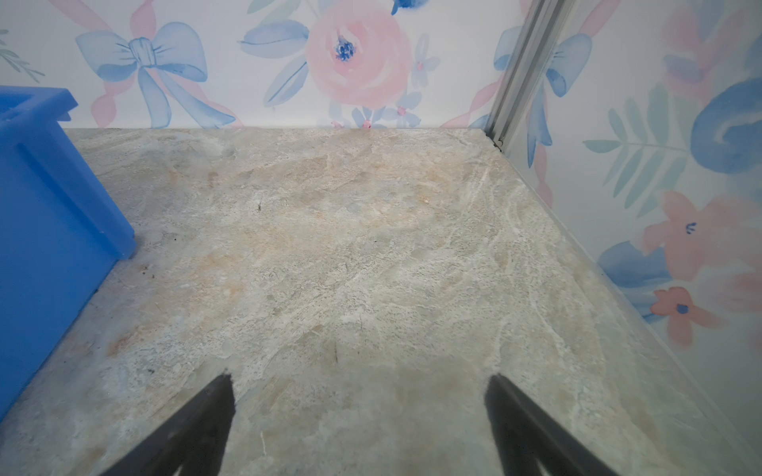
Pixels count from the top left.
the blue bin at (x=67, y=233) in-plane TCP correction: left 8.1 inches, up 0.4 inches
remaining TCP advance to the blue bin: 3.9 inches
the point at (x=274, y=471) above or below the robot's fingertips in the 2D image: below
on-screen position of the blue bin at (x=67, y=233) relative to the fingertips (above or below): above
